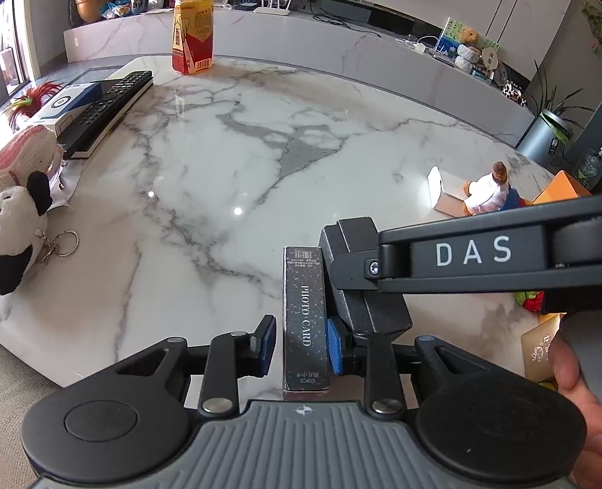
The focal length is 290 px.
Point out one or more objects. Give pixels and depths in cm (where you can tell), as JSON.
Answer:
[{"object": "marble table", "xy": [225, 157], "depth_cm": 29.7}, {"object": "remote", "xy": [106, 107], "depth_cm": 28.5}, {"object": "drink bottle", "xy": [192, 33], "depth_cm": 34.7}, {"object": "dark grey textured box", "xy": [380, 311], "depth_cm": 14.2}, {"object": "gold box", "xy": [539, 346], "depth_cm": 19.7}, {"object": "panda plush", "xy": [16, 226]}]

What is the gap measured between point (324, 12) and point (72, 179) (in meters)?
1.828

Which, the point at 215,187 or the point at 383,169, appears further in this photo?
the point at 383,169

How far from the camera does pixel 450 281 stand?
0.271ft

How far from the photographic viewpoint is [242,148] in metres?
0.310

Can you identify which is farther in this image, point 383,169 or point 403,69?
point 403,69

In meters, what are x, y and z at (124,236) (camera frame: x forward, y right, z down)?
(0.222, -0.156, -0.008)

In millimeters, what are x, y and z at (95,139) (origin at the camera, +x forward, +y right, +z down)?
(271, -253, -132)

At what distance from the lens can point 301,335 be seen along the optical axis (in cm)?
13.6

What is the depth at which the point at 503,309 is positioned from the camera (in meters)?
0.247

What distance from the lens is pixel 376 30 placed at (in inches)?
53.59

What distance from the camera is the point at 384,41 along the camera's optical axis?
1247 millimetres

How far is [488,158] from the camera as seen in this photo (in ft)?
1.416

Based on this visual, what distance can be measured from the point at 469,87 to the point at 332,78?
142.7cm

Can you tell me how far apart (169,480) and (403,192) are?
0.331m

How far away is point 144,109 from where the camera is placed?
0.336 metres

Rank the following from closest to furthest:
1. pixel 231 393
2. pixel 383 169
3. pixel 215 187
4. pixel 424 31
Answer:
pixel 231 393
pixel 215 187
pixel 383 169
pixel 424 31

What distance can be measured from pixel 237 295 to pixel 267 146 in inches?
7.26
